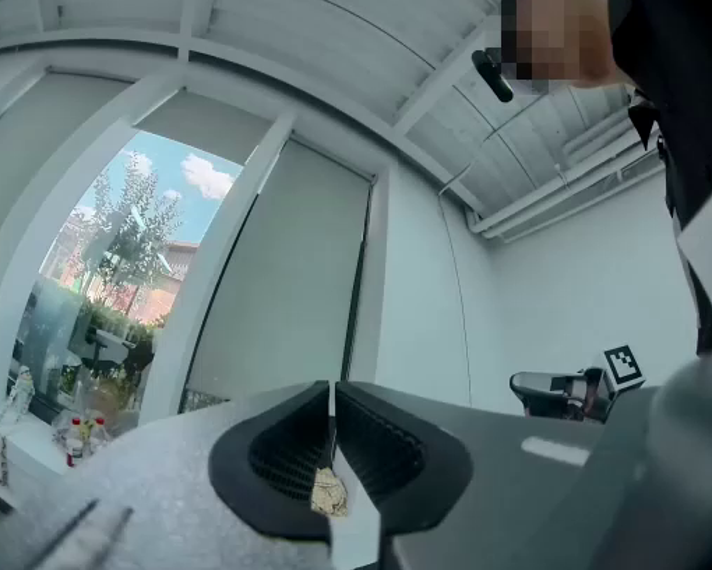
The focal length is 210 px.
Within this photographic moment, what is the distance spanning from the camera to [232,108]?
0.96 m

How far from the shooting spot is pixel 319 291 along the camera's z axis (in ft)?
3.54

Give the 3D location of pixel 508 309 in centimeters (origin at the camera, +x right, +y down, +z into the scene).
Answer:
(136.7, 21.6, 171.4)

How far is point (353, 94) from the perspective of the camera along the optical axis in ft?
3.87

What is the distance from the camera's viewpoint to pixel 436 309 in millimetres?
1213

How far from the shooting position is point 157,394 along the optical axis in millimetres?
402

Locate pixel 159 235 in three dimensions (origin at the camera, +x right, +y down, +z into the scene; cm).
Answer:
(-85.8, -22.3, 68.3)

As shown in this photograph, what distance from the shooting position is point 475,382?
127.7cm

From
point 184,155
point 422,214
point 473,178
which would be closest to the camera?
point 184,155

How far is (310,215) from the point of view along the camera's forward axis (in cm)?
115.8

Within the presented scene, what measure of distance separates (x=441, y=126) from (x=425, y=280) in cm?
118.6

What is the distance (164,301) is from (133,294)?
5.75 inches

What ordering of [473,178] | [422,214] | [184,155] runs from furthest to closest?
[473,178] > [422,214] > [184,155]

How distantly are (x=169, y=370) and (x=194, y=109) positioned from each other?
1.43 meters

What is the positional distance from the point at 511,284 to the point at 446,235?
86.4 centimetres

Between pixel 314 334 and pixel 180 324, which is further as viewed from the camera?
pixel 314 334

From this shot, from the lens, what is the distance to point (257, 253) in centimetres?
93.5

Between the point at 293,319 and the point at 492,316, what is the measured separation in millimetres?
1589

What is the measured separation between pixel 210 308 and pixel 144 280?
1.056 ft

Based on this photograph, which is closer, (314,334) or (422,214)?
(314,334)

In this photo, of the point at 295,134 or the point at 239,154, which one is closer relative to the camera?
the point at 239,154

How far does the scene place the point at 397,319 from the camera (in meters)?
1.02

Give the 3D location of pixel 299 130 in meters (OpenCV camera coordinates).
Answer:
(-0.352, -1.048, 1.197)
